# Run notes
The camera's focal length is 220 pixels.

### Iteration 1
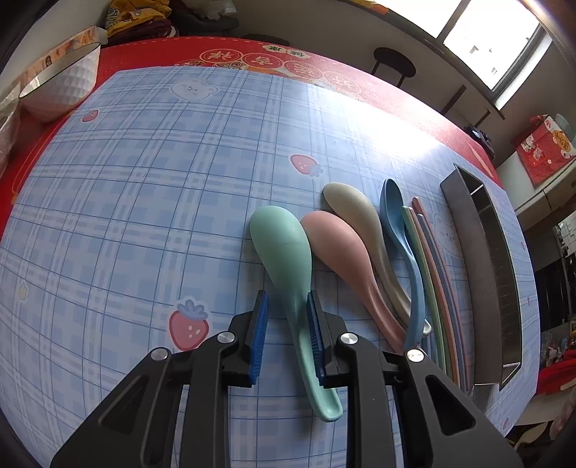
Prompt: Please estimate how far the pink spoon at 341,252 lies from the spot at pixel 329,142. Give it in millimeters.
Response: 131

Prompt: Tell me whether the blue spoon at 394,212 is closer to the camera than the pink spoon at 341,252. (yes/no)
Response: no


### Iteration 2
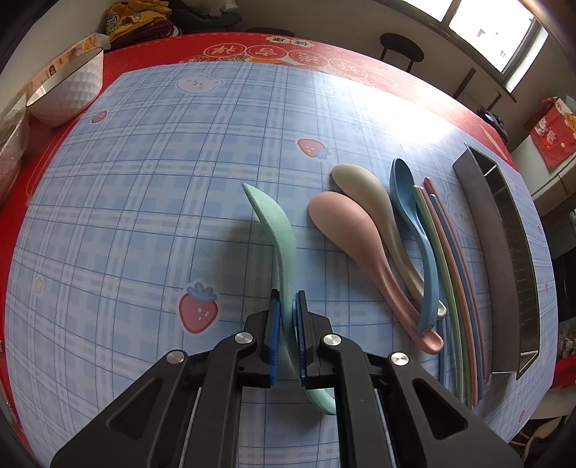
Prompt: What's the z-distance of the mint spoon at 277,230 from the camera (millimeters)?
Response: 117


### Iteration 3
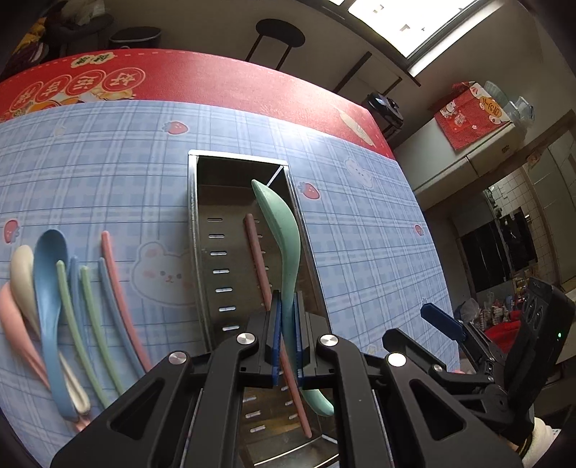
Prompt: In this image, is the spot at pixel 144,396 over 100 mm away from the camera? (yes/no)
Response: no

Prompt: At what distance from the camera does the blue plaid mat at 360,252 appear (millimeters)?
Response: 271

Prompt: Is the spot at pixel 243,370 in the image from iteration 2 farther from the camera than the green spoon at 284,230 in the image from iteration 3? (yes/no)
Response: no

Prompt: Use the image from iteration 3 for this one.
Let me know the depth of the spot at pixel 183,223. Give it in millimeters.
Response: 177

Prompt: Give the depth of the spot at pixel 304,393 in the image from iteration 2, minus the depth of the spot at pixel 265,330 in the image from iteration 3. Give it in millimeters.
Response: 22

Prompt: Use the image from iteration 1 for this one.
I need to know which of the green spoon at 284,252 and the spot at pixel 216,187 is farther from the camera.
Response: spot at pixel 216,187

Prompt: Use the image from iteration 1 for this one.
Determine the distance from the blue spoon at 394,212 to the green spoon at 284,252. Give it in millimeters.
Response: 108

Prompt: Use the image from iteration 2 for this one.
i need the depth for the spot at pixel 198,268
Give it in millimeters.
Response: 129

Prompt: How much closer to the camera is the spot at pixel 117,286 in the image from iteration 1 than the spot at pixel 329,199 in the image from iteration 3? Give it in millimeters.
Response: 173

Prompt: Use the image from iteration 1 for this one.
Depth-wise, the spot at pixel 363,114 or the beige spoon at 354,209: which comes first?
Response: beige spoon at 354,209

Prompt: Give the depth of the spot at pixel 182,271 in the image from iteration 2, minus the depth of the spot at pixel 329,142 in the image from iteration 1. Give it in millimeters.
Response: -87

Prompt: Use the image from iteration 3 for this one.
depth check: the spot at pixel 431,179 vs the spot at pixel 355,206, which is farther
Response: spot at pixel 431,179

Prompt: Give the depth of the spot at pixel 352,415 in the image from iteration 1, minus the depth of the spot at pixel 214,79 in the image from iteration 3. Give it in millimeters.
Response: -235

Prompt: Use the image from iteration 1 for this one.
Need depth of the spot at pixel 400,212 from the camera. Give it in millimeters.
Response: 179

